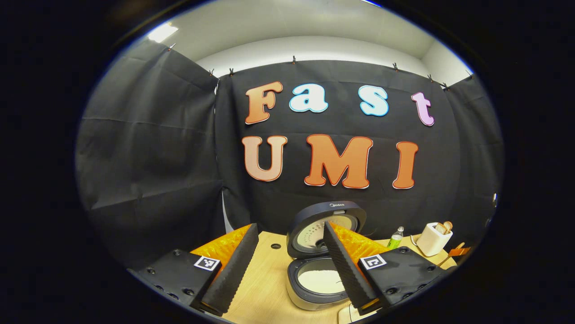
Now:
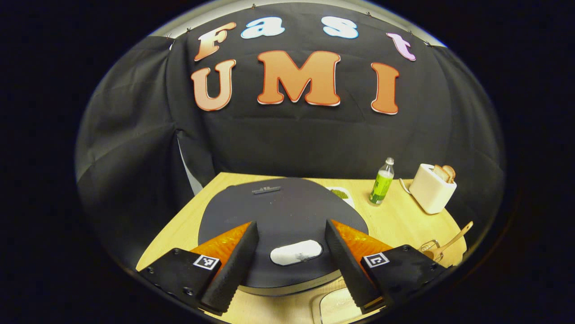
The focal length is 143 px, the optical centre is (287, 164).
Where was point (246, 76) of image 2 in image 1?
[295, 155]
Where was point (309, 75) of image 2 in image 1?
[347, 162]
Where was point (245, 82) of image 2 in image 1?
[294, 160]
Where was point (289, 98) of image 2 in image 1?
[330, 182]
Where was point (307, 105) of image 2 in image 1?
[343, 188]
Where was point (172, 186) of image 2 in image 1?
[209, 233]
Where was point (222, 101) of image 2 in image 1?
[272, 176]
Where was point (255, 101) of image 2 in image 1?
[302, 181]
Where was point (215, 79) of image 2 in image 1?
[267, 152]
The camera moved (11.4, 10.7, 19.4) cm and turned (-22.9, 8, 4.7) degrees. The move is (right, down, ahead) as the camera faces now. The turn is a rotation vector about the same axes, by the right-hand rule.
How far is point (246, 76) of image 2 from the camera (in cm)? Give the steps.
In image 1: (295, 155)
Lens distortion: too large to triangulate
Estimated depth ≈ 52.8 cm
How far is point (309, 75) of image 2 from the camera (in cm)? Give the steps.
In image 1: (347, 162)
Lens distortion: too large to triangulate
Estimated depth ≈ 49.7 cm
